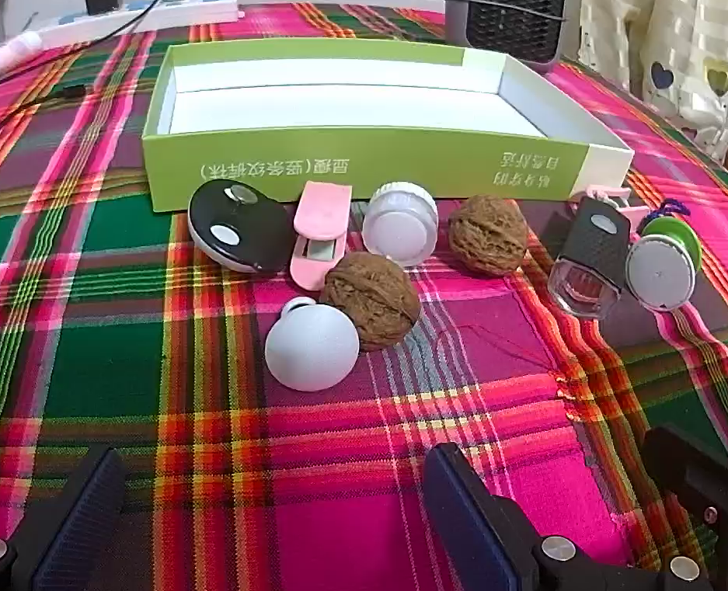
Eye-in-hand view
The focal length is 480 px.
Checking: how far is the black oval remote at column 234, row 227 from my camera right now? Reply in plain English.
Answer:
Roughly 15.2 cm from the viewpoint.
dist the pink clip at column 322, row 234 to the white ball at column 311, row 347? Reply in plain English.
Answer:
It's about 4.2 cm.
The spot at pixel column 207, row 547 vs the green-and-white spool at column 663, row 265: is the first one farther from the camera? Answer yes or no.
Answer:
no
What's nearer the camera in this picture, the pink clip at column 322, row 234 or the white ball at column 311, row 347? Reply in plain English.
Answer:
That would be the white ball.
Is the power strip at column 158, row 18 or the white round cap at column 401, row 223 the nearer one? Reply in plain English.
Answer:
Looks like the white round cap.
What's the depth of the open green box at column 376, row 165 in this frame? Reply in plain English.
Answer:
Approximately 19.2 cm.
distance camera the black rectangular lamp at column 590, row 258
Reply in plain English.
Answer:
It's 16.4 cm away.
